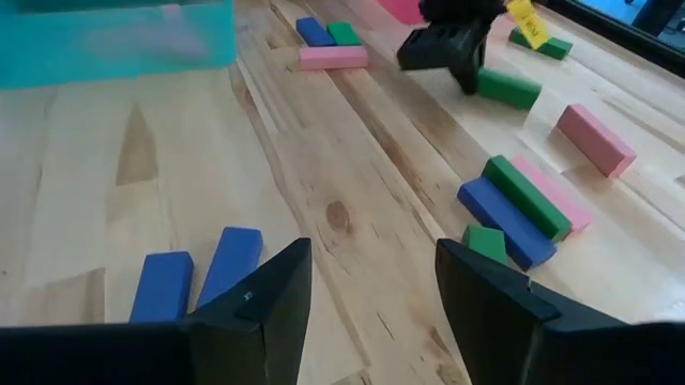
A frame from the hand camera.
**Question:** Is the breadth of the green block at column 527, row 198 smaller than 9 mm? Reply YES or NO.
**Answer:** NO.

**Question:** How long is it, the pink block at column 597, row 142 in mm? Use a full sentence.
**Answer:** Measured end to end, the pink block at column 597, row 142 is approximately 75 mm.

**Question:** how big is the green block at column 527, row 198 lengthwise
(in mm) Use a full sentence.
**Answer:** In the real world, the longest dimension of the green block at column 527, row 198 is about 75 mm.

